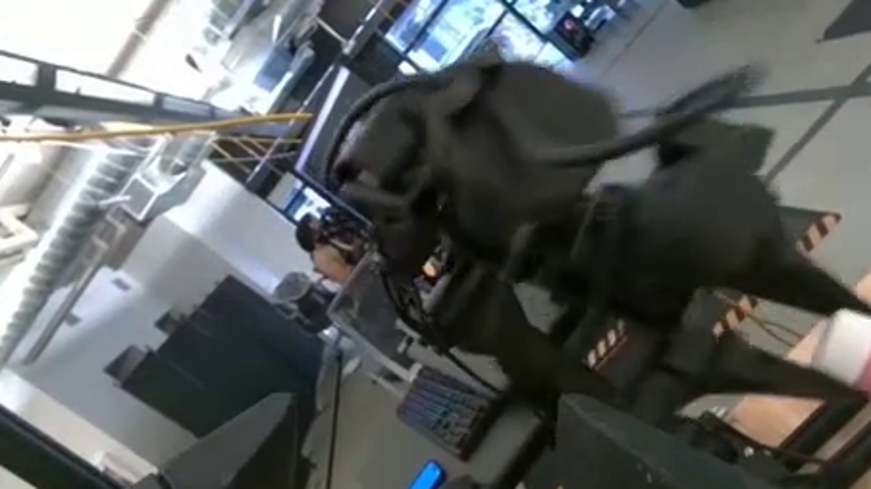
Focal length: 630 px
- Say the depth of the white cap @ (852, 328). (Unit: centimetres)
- 29 centimetres, roughly.
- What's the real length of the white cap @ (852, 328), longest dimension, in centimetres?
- around 3 centimetres
